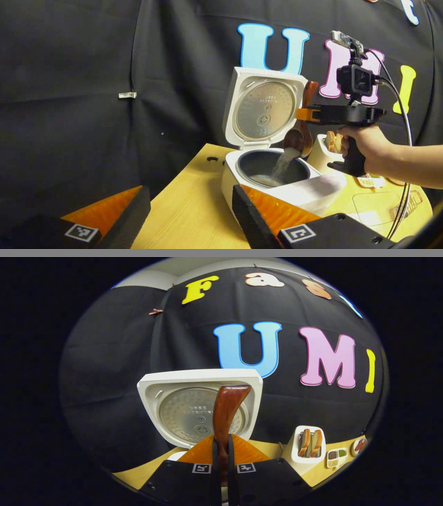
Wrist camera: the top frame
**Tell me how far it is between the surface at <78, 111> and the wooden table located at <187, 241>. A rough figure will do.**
62 centimeters

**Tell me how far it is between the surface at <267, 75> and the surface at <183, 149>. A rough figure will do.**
71 centimeters

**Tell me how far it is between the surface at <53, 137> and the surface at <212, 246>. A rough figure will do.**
62 centimeters

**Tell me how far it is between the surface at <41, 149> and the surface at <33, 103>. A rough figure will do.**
18 centimeters

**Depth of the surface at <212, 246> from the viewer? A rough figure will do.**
35 centimeters

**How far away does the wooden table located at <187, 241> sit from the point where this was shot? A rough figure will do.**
36 centimeters

